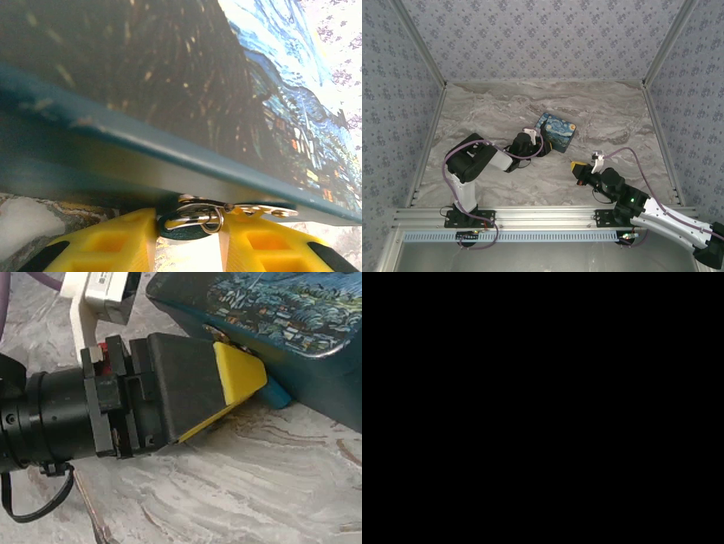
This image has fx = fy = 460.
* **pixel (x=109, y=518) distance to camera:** 13.1 inches
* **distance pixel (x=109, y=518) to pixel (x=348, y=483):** 6.6 inches
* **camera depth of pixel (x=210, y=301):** 10.7 inches
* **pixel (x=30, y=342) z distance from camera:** 24.2 inches
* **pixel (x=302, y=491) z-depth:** 10.1 inches
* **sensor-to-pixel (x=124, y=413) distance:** 9.6 inches
